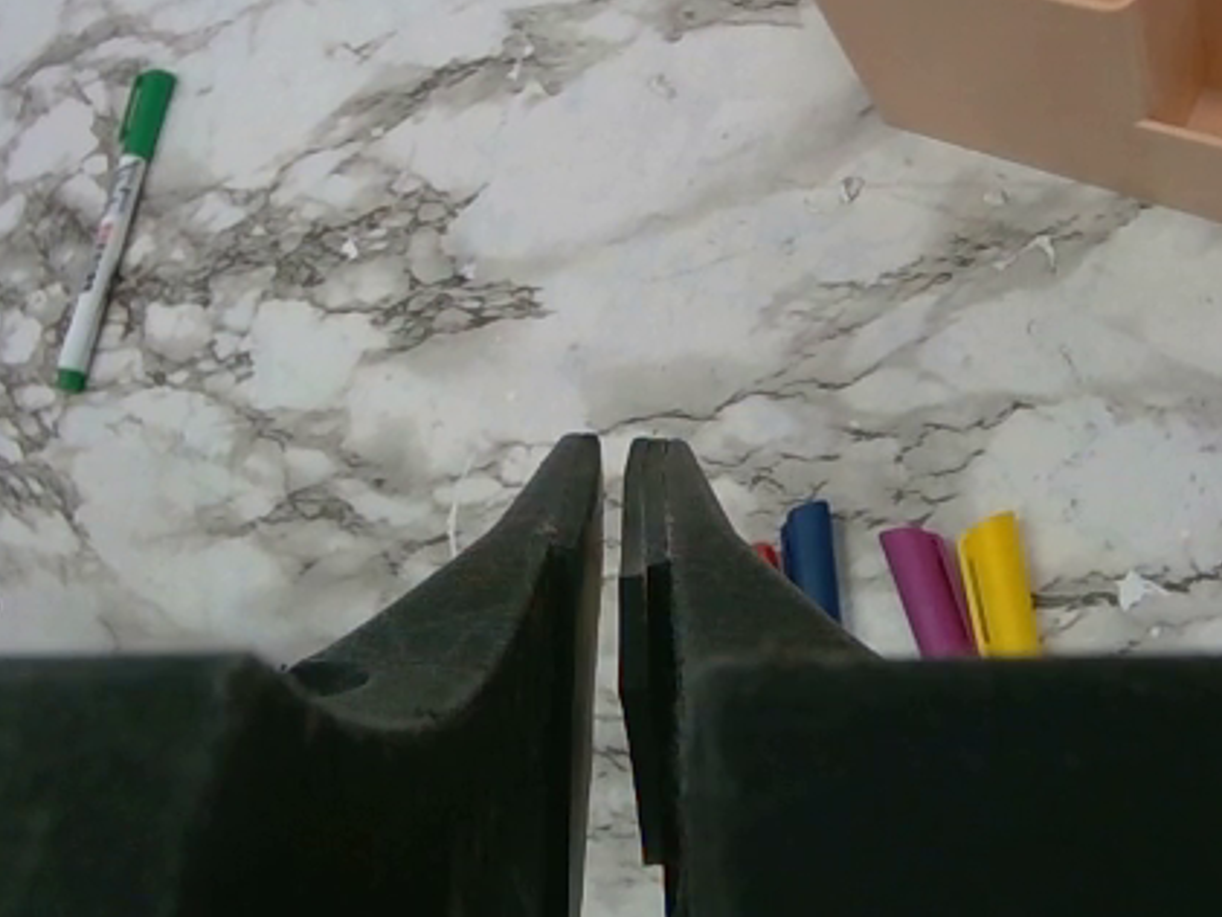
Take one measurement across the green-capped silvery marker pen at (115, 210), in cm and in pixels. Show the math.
True size ~ 13.9 cm
Edge pixels: (63, 386), (158, 69)
Size in pixels = sqrt((158 - 63)**2 + (386 - 69)**2) = 331 px
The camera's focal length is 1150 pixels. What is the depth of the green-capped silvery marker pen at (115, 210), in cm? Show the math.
Distance from the camera = focal length * true size / size in pixels = 1150 * 13.9 / 331 = 48.3 cm
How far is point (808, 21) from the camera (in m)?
0.358
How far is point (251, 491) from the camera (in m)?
0.390
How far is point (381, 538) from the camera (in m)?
0.360
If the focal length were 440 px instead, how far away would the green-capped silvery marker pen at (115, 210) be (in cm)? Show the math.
Distance from the camera = focal length * true size / size in pixels = 440 * 13.9 / 331 = 18.5 cm
